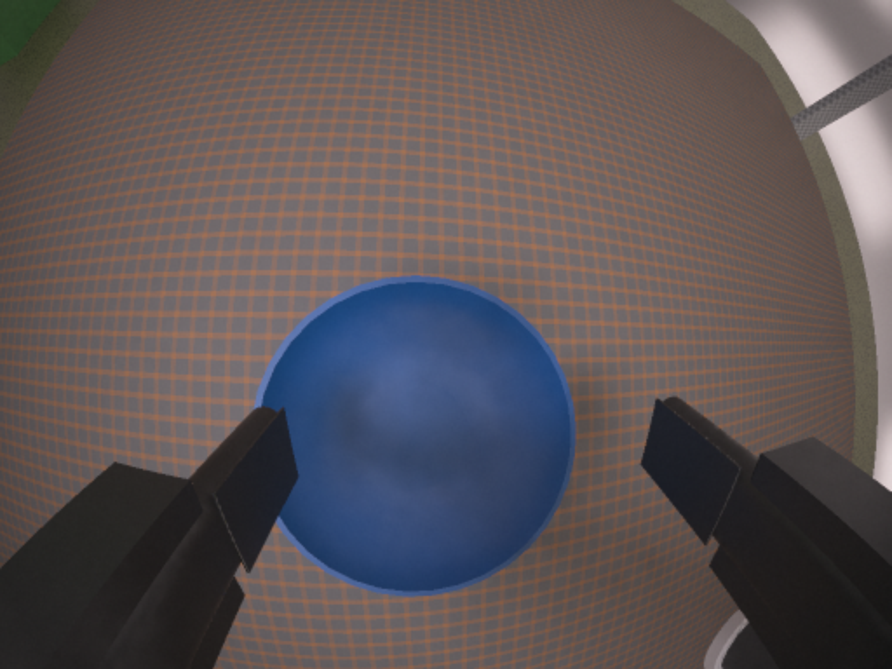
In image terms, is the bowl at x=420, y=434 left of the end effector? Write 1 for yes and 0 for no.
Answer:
1
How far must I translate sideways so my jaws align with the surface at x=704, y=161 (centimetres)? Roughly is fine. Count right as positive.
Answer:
27
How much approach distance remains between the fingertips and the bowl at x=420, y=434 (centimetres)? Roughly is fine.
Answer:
9
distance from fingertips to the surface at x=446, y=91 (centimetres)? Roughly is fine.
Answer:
25
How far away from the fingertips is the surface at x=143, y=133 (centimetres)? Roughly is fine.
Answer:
30
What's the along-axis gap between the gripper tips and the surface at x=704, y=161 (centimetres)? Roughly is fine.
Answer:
24
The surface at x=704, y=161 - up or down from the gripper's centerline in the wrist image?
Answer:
up
